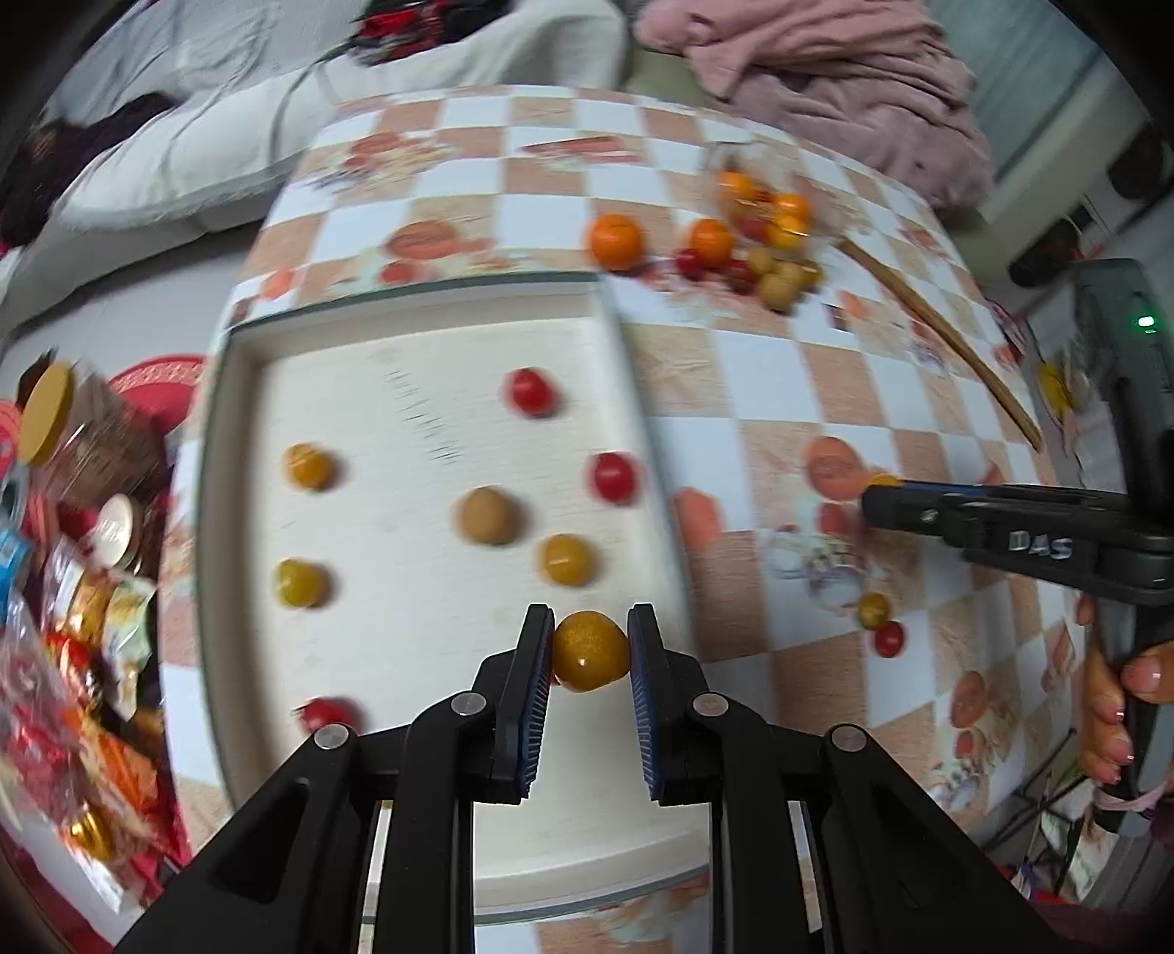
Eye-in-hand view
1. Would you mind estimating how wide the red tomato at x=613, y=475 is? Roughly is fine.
0.02 m.
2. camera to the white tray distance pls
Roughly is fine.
0.21 m.
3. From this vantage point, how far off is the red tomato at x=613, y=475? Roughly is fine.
0.20 m.
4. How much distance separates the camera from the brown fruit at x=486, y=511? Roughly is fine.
0.18 m.
